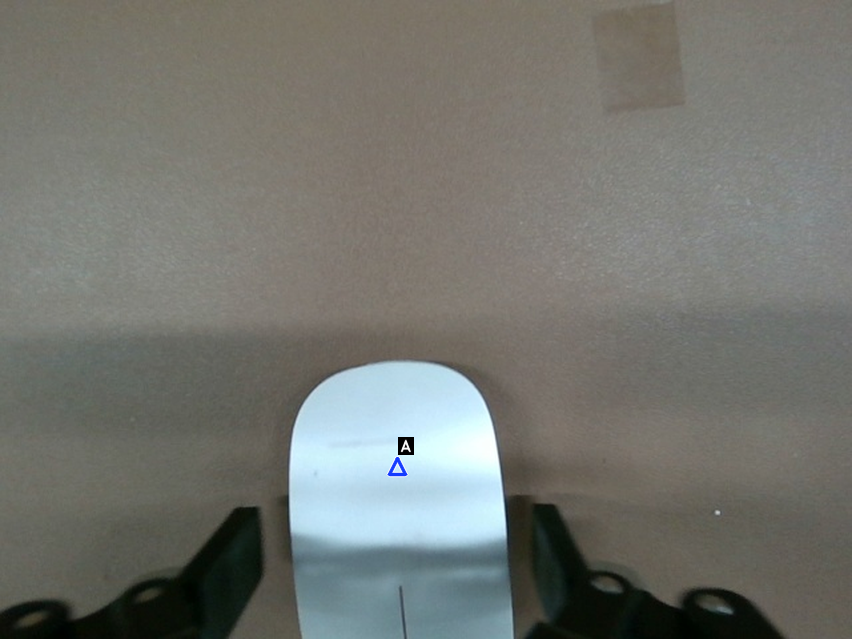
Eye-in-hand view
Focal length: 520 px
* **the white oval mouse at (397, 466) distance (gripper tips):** 0.033 m
